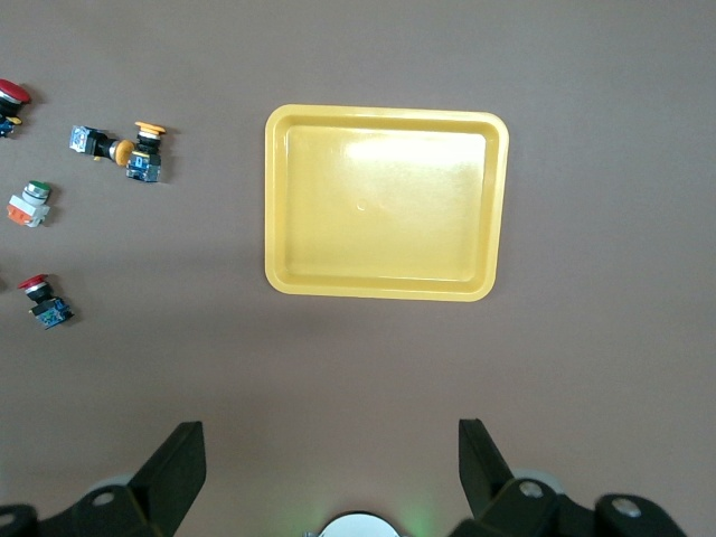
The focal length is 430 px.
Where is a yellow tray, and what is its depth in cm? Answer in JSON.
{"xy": [384, 196], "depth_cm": 63.3}
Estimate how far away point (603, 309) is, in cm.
65.0
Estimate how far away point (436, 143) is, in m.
0.62
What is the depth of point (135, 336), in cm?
68.3
